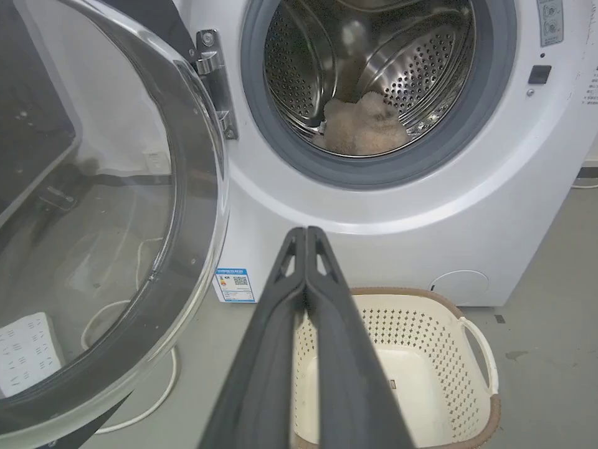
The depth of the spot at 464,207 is 0.463 meters.
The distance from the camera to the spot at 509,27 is 0.320 meters.
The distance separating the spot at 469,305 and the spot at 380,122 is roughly 0.418 meters.
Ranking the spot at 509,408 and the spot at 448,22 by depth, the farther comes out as the spot at 448,22.
